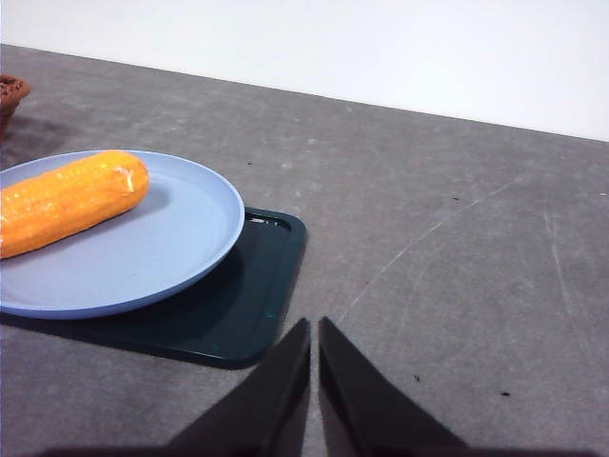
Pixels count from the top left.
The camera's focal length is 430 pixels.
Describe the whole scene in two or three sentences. A scuffed grey surface takes up most of the view, with a plain white background behind it. On the left, a pale blue plate holding a long, rounded orange item sits on a black tray, and part of a brown object shows at the left edge. The dark, blurry fingers of a gripper reach in from the bottom.
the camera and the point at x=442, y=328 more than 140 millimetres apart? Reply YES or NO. YES
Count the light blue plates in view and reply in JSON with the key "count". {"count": 1}
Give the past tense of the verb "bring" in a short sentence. The past tense of "bring" is "brought".
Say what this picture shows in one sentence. A long orange item lies on a light blue plate, which rests on a black tray on a grey surface.
